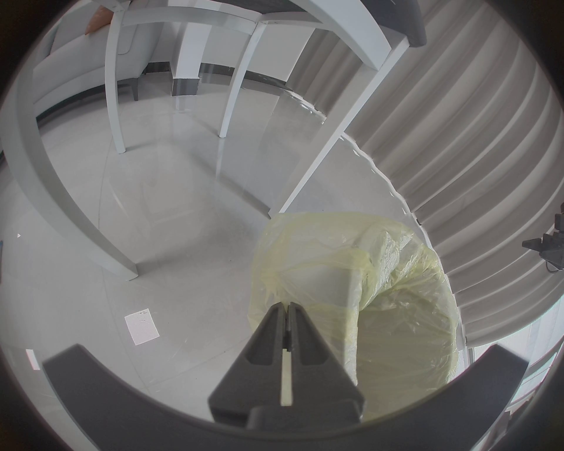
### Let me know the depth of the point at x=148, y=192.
The camera sees the point at x=148, y=192 at a depth of 27.8 cm.

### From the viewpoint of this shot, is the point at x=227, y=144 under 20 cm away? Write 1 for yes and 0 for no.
0

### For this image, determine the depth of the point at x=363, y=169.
The point at x=363, y=169 has a depth from the camera of 92.9 cm.

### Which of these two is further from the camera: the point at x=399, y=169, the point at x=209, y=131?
Of the point at x=399, y=169 and the point at x=209, y=131, the one farther from the camera is the point at x=399, y=169.

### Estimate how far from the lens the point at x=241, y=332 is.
The estimated depth of the point at x=241, y=332 from the camera is 23.4 cm.

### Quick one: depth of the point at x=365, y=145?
As far as I can tell, the point at x=365, y=145 is 107.1 cm from the camera.

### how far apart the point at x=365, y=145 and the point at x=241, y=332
The point at x=241, y=332 lies at a distance from the point at x=365, y=145 of about 141.5 cm.

